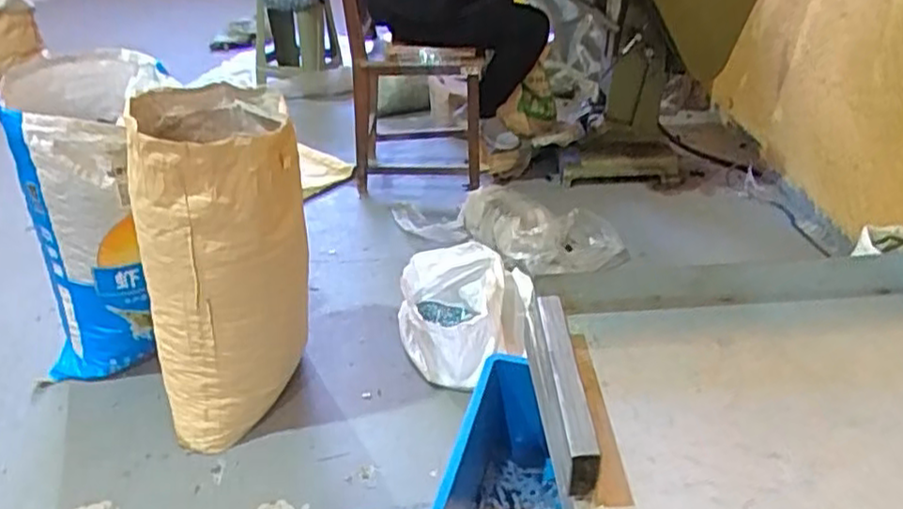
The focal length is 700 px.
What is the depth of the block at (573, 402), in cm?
51.9
